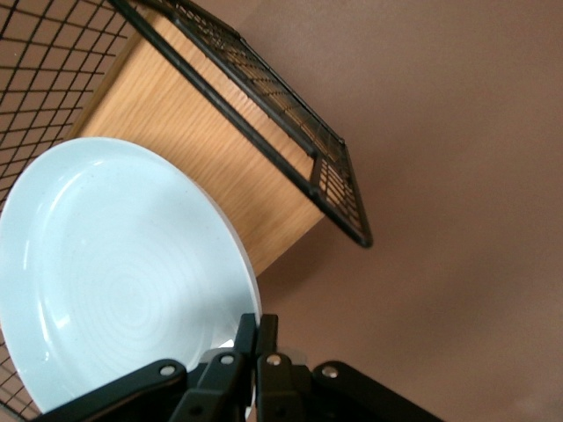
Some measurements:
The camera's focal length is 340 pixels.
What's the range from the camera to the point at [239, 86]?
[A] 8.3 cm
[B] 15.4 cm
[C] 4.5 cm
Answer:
[B] 15.4 cm
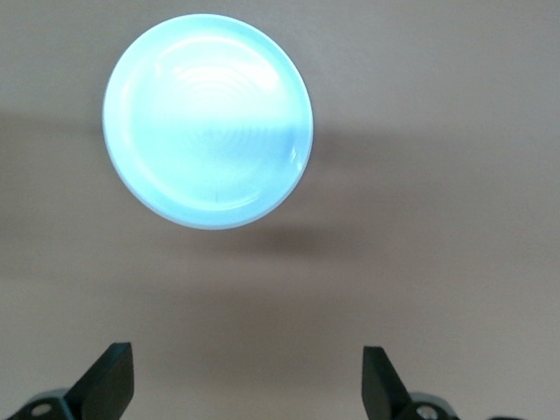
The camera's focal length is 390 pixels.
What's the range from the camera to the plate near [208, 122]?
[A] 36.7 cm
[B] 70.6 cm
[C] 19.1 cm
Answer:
[A] 36.7 cm
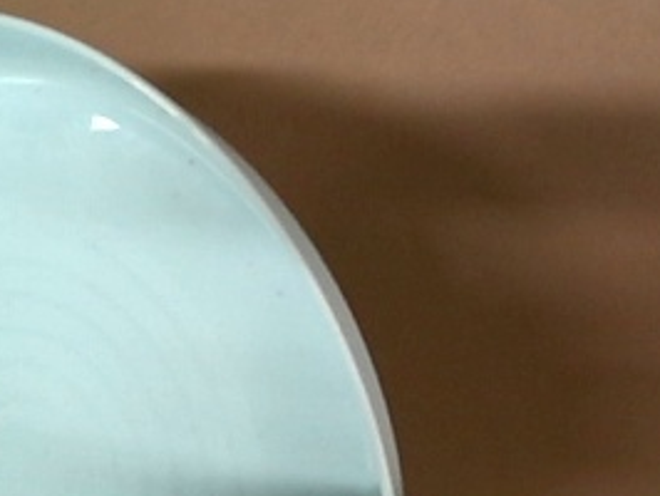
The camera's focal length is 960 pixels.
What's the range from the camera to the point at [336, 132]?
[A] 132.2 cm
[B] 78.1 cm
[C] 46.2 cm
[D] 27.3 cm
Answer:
[D] 27.3 cm
